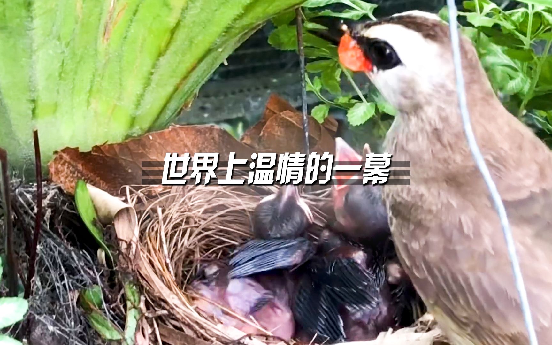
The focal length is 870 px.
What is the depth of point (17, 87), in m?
0.295
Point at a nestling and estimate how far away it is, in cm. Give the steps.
Pixel: (245, 301)
Edges: (194, 282), (294, 322)
Size in pixels = √((294 - 194)² + (322 - 282)²) = 108 px
True size ≈ 3.9 cm
Depth = focal length · true size / size in pixels = 870 · 3.9 / 108 = 31.4 cm
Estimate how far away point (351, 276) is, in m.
0.315
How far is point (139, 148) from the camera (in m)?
0.317
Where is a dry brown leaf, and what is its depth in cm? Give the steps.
Pixel: (138, 151)
Edges: (50, 174), (234, 138)
Size in pixels = √((234 - 50)² + (174 - 138)²) = 187 px
True size ≈ 6.9 cm
Depth = focal length · true size / size in pixels = 870 · 6.9 / 187 = 32.1 cm
